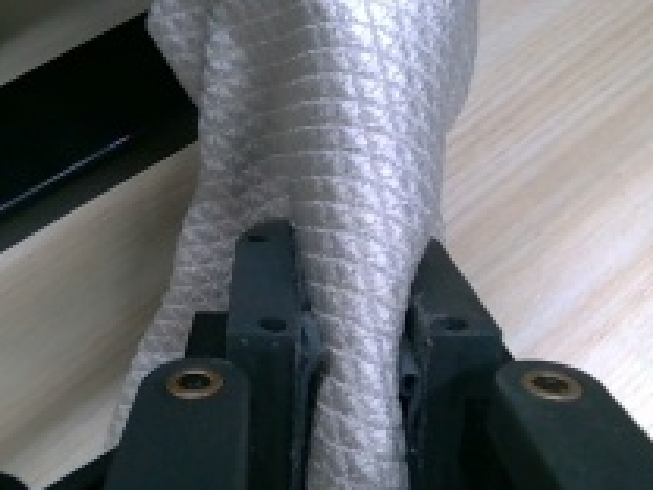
(1) What's the distance from my viewpoint to the spot at pixel (629, 146) in centimeters?
Solution: About 16.9 centimetres.
(2) The spot at pixel (86, 108) or the spot at pixel (193, 45): which one is farther away from the camera?
Solution: The farther one is the spot at pixel (86, 108).
(3) Depth to the spot at pixel (32, 142), please. In centimeters, please.
Solution: It's 14.8 centimetres away.
(4) What distance separates the spot at pixel (368, 183) from the camera in centimeters?
Solution: Around 8.8 centimetres.
